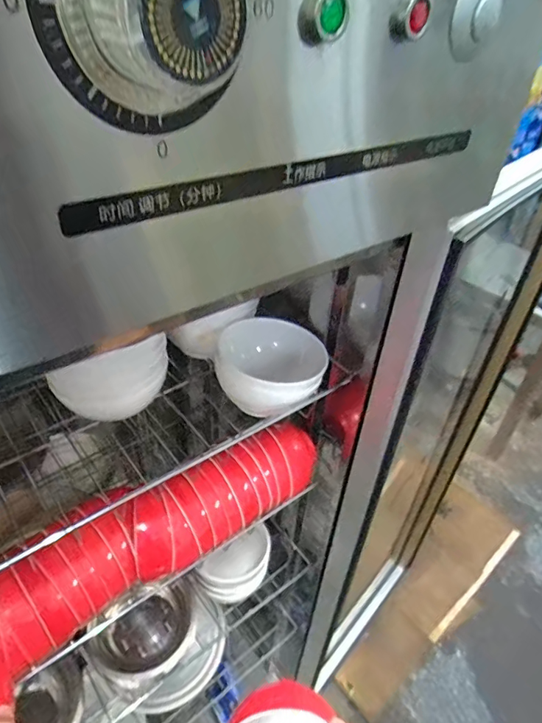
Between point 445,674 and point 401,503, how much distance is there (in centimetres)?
57.2

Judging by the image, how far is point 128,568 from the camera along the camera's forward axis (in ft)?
1.633

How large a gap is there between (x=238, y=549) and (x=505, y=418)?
5.372 feet

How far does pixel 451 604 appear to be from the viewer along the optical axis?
1507 millimetres

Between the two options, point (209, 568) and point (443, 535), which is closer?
point (209, 568)

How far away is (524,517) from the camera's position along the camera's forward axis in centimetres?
174.5

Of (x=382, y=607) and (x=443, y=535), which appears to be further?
(x=443, y=535)

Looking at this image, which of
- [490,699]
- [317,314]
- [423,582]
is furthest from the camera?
[423,582]

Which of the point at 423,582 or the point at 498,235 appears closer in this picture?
the point at 423,582

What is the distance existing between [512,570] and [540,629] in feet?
0.604

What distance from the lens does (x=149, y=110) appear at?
0.166 meters

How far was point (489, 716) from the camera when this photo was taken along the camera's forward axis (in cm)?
128.2

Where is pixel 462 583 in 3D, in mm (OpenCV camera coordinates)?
(619, 719, 1546)

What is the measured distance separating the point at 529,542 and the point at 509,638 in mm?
354

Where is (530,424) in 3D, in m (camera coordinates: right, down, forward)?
(1.082, 0.262, 1.989)

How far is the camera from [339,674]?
4.351 feet

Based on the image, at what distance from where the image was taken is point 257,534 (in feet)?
2.479

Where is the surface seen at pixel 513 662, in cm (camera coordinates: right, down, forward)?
(70.6, 87.7, 138.8)

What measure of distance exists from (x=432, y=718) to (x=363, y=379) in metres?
1.239

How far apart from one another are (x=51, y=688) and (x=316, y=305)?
24.21 inches

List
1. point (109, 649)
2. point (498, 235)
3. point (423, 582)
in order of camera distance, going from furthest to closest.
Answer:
point (498, 235), point (423, 582), point (109, 649)

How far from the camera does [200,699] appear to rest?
1.065 metres

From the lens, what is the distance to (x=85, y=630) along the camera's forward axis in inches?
18.48
